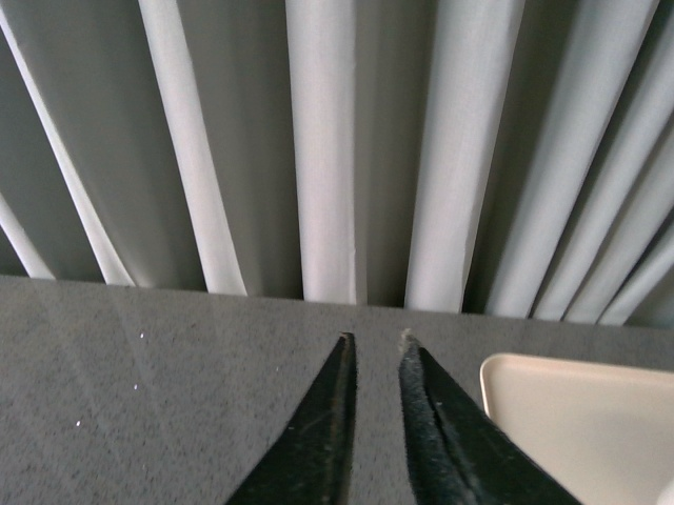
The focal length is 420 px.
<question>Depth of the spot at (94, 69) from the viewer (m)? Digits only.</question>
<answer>0.400</answer>
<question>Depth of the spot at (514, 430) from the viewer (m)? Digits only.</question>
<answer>0.383</answer>
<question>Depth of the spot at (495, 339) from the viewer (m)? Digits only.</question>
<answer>0.486</answer>
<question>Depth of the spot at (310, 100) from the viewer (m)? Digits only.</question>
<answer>0.377</answer>
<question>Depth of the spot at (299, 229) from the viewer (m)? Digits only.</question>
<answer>0.490</answer>
